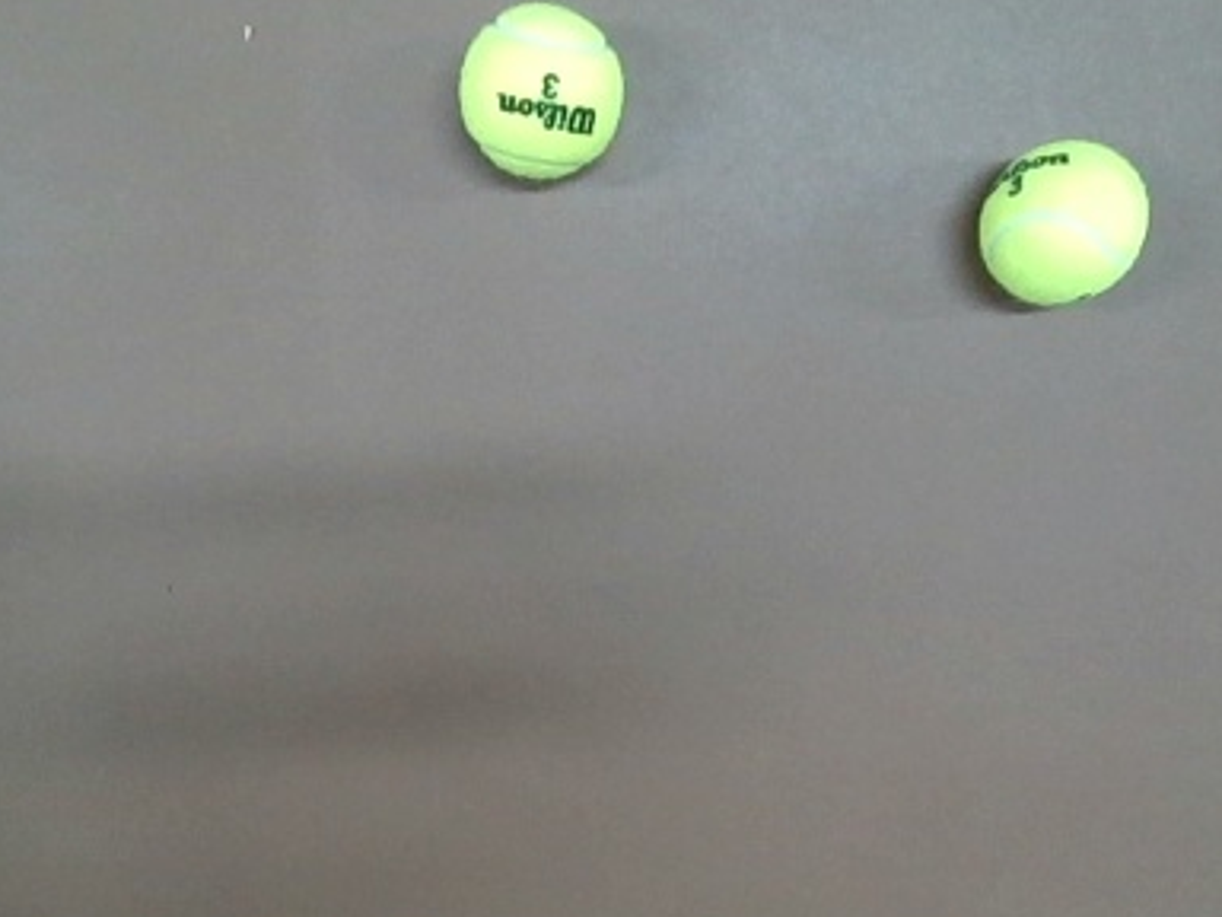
the tennis ball at [539, 84] grip opening: 7 centimetres
the tennis ball at [539, 84] depth value: 49 centimetres
